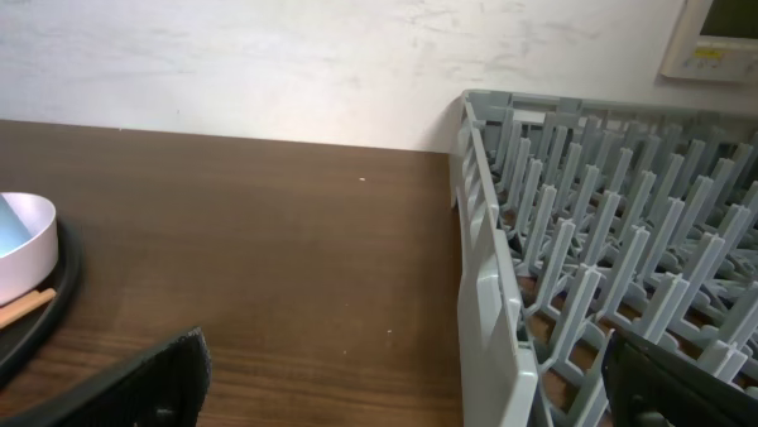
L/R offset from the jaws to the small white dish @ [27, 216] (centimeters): left by 31.9
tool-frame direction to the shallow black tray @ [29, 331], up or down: down
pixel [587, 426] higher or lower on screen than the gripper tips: lower
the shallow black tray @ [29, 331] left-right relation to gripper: left
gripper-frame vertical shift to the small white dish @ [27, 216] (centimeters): down by 8.7
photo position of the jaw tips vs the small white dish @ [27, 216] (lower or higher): lower
